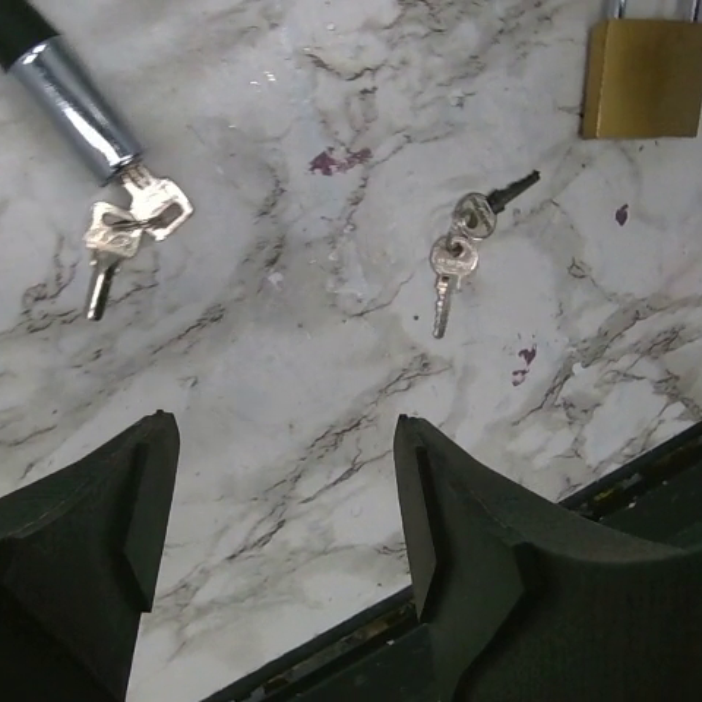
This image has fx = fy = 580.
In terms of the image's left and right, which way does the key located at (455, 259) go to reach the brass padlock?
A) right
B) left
A
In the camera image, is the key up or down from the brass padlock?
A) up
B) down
B
